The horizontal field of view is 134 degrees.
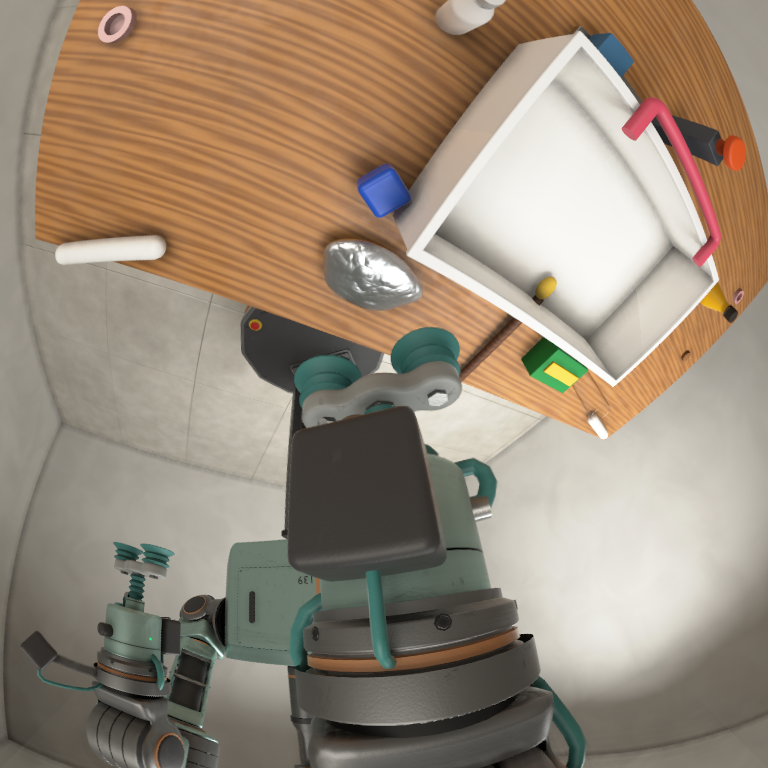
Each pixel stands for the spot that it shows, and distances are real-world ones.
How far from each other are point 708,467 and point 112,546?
3592 mm

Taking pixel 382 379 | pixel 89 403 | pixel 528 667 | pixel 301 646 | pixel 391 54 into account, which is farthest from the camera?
pixel 89 403

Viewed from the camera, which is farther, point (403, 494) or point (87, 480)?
point (87, 480)

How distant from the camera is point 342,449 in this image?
0.238ft

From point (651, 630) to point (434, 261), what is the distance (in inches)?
84.68

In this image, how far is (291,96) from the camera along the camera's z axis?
0.866ft

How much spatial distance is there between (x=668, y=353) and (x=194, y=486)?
9.118 feet

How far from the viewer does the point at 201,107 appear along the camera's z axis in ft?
0.81

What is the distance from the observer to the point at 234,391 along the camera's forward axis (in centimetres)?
168.0

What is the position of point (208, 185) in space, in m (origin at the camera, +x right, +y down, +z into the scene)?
(-0.224, -0.254, 0.326)

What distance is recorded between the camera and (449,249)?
394 millimetres

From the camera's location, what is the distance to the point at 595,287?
0.50 m

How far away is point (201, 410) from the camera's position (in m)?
1.76

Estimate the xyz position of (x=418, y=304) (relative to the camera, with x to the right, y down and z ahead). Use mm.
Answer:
(55, -126, 510)

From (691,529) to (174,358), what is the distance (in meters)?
2.86

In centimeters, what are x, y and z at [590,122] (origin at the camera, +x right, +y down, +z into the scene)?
(28.1, -35.6, 28.4)

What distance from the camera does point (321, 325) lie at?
51.9 centimetres

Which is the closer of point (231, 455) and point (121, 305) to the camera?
point (121, 305)

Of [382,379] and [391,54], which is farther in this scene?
[391,54]

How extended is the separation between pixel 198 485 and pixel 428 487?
8.587ft

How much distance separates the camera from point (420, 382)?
0.13m

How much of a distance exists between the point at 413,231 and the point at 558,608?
232.6cm

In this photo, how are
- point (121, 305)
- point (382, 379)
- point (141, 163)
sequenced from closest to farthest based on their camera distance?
point (382, 379) → point (141, 163) → point (121, 305)
